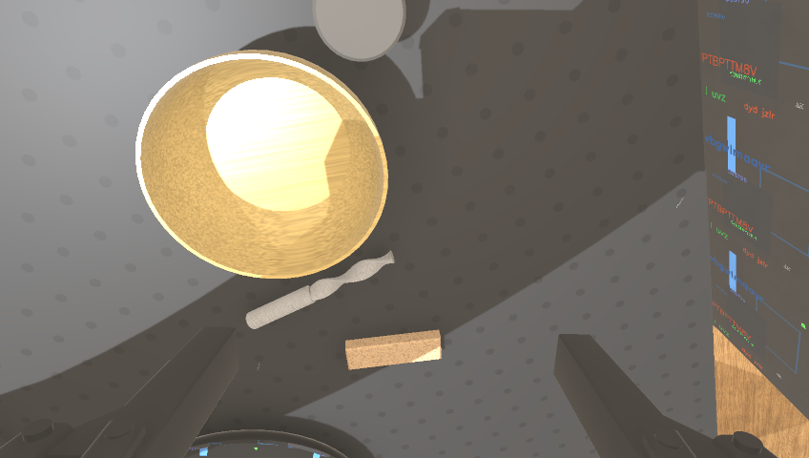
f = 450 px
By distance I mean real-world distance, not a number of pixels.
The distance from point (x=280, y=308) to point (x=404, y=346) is 2.7 inches.
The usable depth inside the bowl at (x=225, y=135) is 1.2 inches.
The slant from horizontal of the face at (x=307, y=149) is 0°.
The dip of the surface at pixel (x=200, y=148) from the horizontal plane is 46°.
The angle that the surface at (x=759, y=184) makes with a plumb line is 0°.
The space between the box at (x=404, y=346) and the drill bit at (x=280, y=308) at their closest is 1.4 inches.
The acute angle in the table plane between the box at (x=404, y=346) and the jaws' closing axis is 5°.
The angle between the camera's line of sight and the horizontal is 59°.
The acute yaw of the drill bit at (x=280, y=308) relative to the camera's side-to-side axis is 25°.
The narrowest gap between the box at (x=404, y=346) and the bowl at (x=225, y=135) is 3.0 inches.
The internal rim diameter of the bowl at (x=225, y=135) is 3.2 inches.
